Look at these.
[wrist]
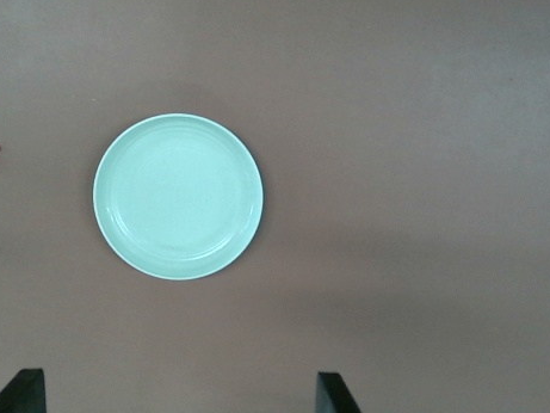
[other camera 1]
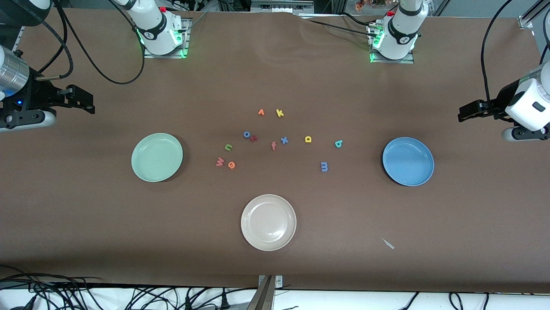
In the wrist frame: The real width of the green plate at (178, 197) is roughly 201 millimeters.
